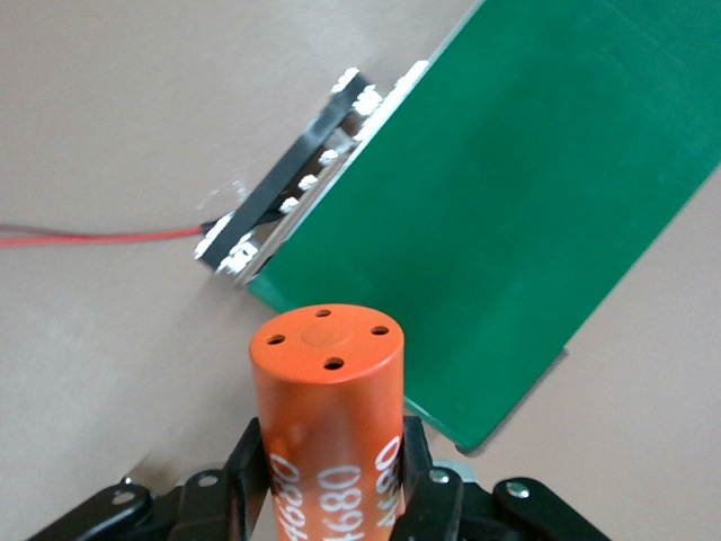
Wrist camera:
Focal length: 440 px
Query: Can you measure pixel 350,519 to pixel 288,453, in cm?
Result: It's about 2.8cm.
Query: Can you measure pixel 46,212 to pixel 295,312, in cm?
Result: It's about 19.2cm.
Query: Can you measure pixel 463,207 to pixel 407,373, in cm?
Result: It's about 8.7cm.
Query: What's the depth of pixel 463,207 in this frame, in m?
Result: About 0.210m.
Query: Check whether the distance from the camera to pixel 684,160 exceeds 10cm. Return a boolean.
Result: true
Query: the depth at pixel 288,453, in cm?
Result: It's roughly 12.0cm from the lens.
